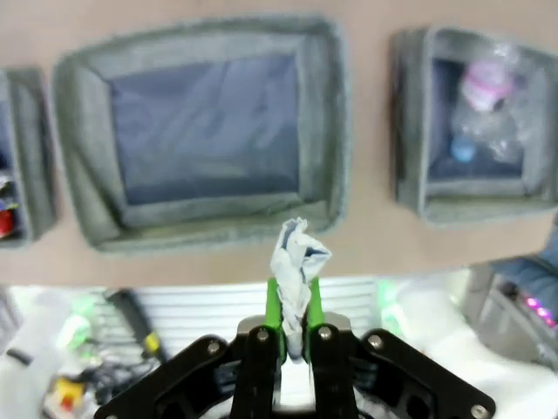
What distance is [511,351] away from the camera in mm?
1909

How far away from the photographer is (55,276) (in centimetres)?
39.9

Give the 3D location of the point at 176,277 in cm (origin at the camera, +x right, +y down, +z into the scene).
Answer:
(-13.6, 8.2, 41.6)

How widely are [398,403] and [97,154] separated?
1.205 feet

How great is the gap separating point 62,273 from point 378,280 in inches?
22.49

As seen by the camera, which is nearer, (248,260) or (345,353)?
(345,353)

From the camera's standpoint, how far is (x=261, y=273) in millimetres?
422

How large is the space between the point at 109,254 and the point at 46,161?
0.155 meters

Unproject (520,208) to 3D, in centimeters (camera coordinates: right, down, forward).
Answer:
(33.5, -1.2, 35.2)

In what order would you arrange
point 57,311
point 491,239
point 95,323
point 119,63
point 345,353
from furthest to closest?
point 95,323 > point 57,311 > point 491,239 > point 119,63 > point 345,353

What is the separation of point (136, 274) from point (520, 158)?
0.591 m

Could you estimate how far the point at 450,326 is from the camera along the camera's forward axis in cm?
50.3

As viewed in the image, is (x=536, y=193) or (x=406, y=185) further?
(x=536, y=193)

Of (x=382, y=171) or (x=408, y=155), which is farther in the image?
(x=382, y=171)

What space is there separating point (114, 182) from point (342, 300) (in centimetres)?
48.3

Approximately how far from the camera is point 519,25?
1.033 feet

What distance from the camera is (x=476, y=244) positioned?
442 mm

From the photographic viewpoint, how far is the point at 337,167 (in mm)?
320

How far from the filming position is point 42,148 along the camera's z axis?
31.0 centimetres

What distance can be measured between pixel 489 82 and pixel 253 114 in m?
0.264

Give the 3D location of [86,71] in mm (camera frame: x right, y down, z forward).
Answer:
(-212, -161, 286)

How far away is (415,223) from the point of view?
41.7 cm

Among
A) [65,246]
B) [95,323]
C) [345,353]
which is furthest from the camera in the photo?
[95,323]
